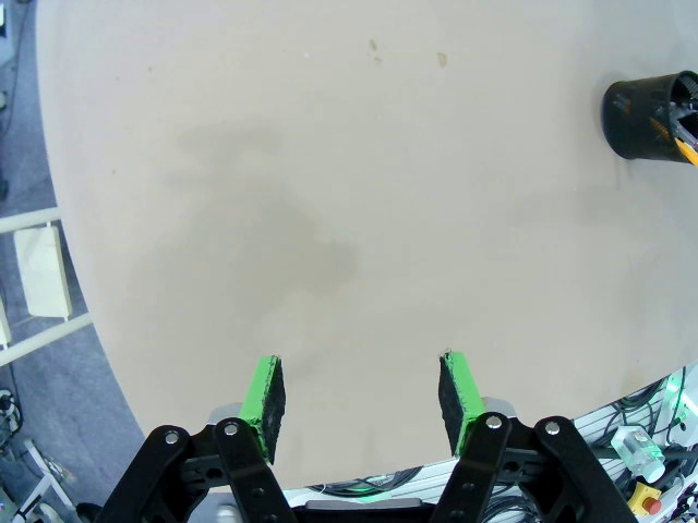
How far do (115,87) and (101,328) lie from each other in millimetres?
232

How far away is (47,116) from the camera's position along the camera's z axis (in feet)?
0.915

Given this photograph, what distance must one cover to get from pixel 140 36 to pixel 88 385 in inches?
62.68

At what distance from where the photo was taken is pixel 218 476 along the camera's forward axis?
99mm

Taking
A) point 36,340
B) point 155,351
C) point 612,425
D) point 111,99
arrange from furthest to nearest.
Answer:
point 36,340
point 612,425
point 155,351
point 111,99

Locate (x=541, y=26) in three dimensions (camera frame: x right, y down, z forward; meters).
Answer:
(0.175, -0.218, 0.281)

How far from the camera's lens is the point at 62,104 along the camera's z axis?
10.93 inches

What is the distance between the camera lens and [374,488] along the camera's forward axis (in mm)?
565

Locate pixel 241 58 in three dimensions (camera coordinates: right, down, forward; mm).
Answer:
(-86, -169, 281)

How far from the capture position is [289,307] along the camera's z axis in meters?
0.342

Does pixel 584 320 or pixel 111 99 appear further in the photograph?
pixel 584 320

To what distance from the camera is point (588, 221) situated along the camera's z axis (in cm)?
33.4

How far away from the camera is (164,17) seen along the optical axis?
0.870 feet

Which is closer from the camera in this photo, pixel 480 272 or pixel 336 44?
pixel 336 44

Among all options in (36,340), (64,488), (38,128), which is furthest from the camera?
(64,488)

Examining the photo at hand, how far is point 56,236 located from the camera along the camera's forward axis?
110.7 centimetres

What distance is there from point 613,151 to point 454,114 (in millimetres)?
174

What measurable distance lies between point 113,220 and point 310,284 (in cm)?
18.9

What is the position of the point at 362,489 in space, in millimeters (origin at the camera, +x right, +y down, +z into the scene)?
(23, 356, 563)

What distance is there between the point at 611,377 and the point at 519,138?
1.004ft

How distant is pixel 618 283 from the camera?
1.163 ft

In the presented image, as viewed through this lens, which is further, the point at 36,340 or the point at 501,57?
the point at 36,340

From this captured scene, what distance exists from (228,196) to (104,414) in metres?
1.618
